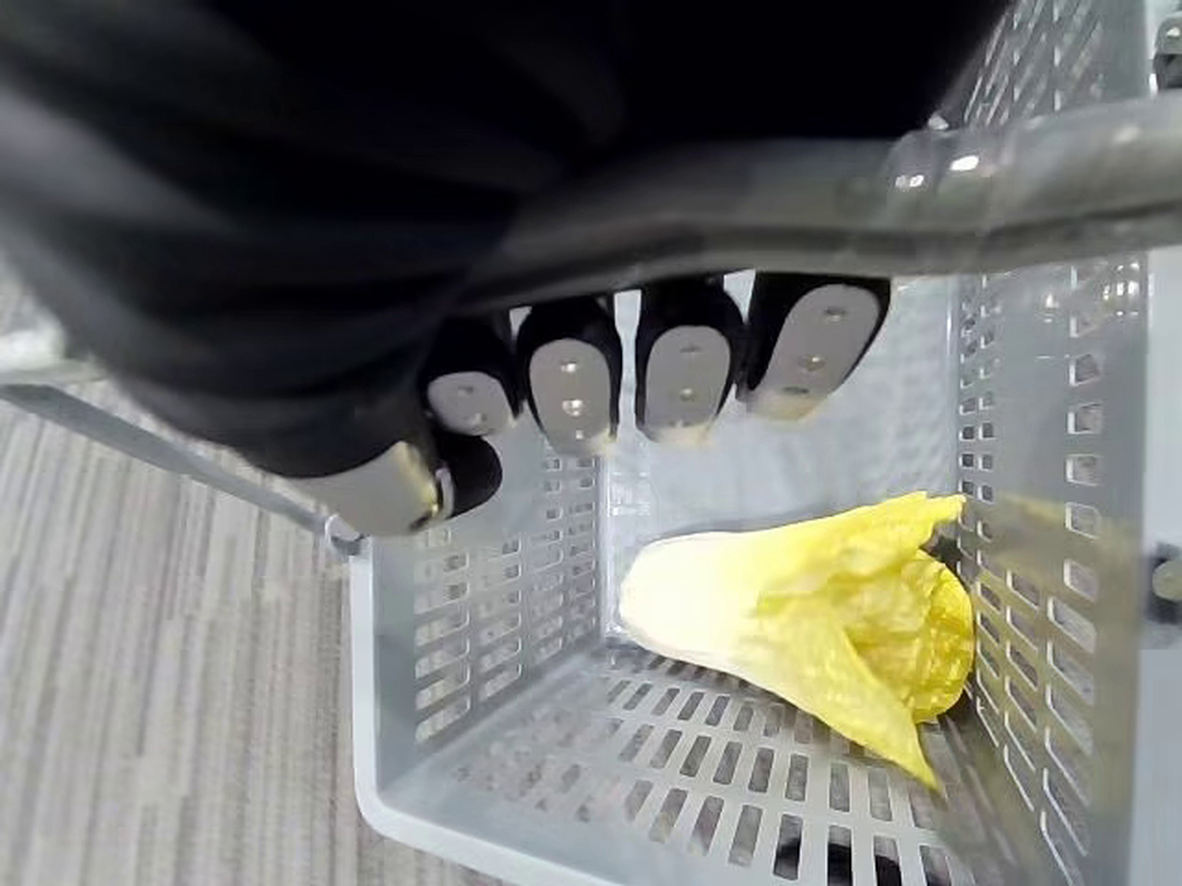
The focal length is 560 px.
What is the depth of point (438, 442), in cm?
10.4
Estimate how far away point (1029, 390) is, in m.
0.17
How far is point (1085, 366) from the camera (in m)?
0.14
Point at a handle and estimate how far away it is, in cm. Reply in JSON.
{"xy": [1035, 159], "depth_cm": 5.0}
